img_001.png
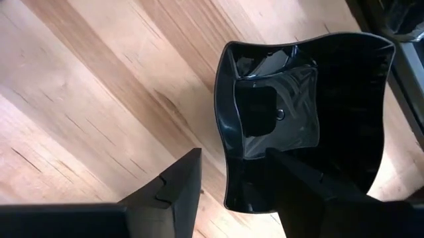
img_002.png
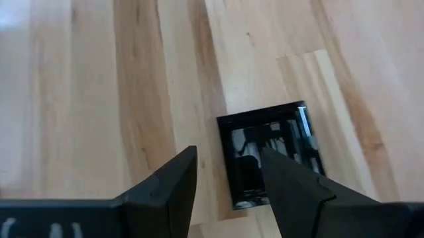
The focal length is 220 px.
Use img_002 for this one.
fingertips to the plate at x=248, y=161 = 39 mm
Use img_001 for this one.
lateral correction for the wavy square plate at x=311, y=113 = right
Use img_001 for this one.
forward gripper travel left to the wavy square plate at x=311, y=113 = 25 mm
